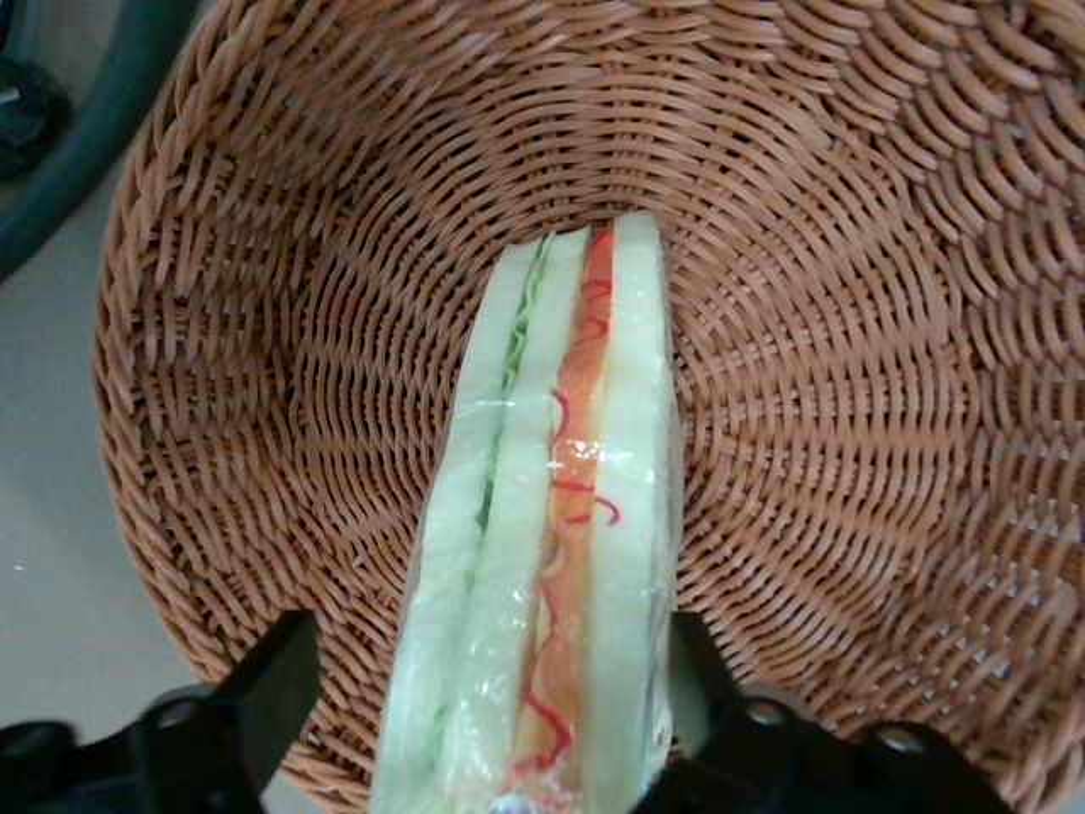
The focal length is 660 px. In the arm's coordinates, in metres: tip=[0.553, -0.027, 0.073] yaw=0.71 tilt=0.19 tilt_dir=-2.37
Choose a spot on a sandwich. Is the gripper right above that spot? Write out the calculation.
Sandwich: at (551, 577)
Spot straight below the gripper: (498, 626)
Error right in the image ≈ 0.019 m
Error up in the image ≈ 0.026 m
Image right, in the arm's axes = (cos(yaw), sin(yaw)) = (cos(0.71), sin(0.71)) = (0.758, 0.652)
Image up, in the arm's axes = (-sin(yaw), cos(yaw)) = (-0.652, 0.758)
Move = error right · image right + error up · image up = 0.019 · (0.758, 0.652) + 0.026 · (-0.652, 0.758) = (-0.003, 0.032) m
Goal = tip + move = (0.553, -0.027) + (-0.003, 0.032) = (0.550, 0.005) m
Length of the move = √((-0.003)² + 0.032²) = 0.032 m
Lined up (within 0.02 m)? 0.032 ≥ 0.02, so no
